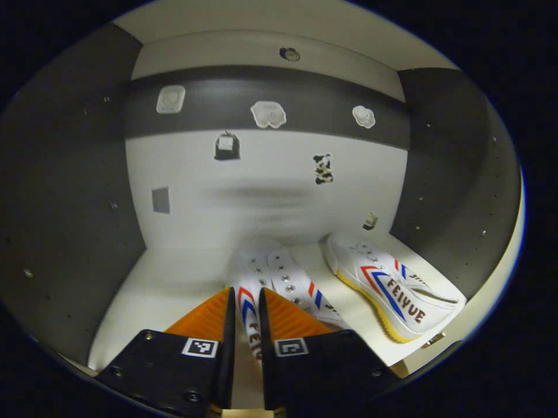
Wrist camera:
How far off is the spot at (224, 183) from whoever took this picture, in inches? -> 9.9 inches
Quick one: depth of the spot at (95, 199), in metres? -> 0.131 metres
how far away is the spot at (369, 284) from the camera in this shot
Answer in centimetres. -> 18.2 centimetres
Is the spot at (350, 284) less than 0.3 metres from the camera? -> yes
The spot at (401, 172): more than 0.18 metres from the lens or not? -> yes
